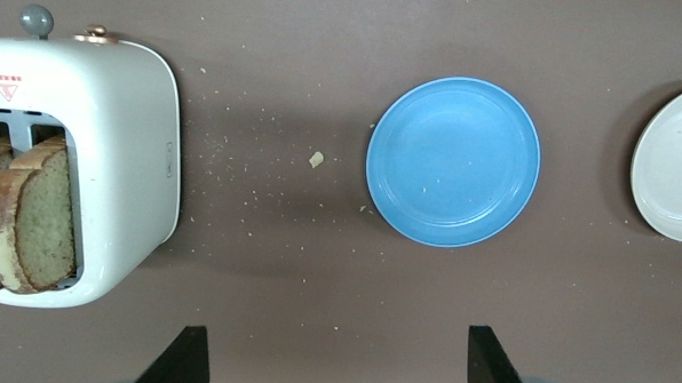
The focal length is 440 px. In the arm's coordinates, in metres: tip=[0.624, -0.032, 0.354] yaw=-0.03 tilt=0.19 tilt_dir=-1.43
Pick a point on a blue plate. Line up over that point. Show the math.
Blue plate: pixel (453, 149)
Where the gripper would land: (347, 136)
Gap right in the picture ≈ 0.123 m
Gap up in the picture ≈ -0.017 m
Picture right, in the arm's axes = (cos(yaw), sin(yaw)) = (cos(-0.03), sin(-0.03)) = (1.000, -0.030)
Picture up, in the arm's axes = (-sin(yaw), cos(yaw)) = (0.030, 1.000)
Move = gap right × picture right + gap up × picture up = 0.123 × (1.000, -0.030) + (-0.017) × (0.030, 1.000) = (0.122, -0.021) m
New position = tip + move = (0.624, -0.032) + (0.122, -0.021) = (0.746, -0.053) m
Length of the move = √(0.122² + (-0.021)²) = 0.124 m
Already lined up (within 0.02 m)? 0.124 ≥ 0.02, so no
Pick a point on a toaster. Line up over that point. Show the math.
Toaster: pixel (93, 88)
Where the gripper would land: (347, 136)
Gap right in the picture ≈ -0.191 m
Gap up in the picture ≈ 0.076 m
Picture right, in the arm's axes = (cos(yaw), sin(yaw)) = (cos(-0.03), sin(-0.03)) = (1.000, -0.030)
Picture up, in the arm's axes = (-sin(yaw), cos(yaw)) = (0.030, 1.000)
Move = gap right × picture right + gap up × picture up = -0.191 × (1.000, -0.030) + 0.076 × (0.030, 1.000) = (-0.189, 0.082) m
New position = tip + move = (0.624, -0.032) + (-0.189, 0.082) = (0.435, 0.050) m
Length of the move = √((-0.189)² + 0.082²) = 0.206 m
Already lined up (within 0.02 m)? 0.206 ≥ 0.02, so no
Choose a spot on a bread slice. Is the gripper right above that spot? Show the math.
Bread slice: pixel (34, 198)
Where the gripper would land: (347, 136)
Gap right in the picture ≈ -0.221 m
Gap up in the picture ≈ 0.004 m
Picture right, in the arm's axes = (cos(yaw), sin(yaw)) = (cos(-0.03), sin(-0.03)) = (1.000, -0.030)
Picture up, in the arm's axes = (-sin(yaw), cos(yaw)) = (0.030, 1.000)
Move = gap right × picture right + gap up × picture up = -0.221 × (1.000, -0.030) + 0.004 × (0.030, 1.000) = (-0.221, 0.011) m
New position = tip + move = (0.624, -0.032) + (-0.221, 0.011) = (0.403, -0.021) m
Length of the move = √((-0.221)² + 0.011²) = 0.221 m
Lined up (within 0.02 m)? 0.221 ≥ 0.02, so no
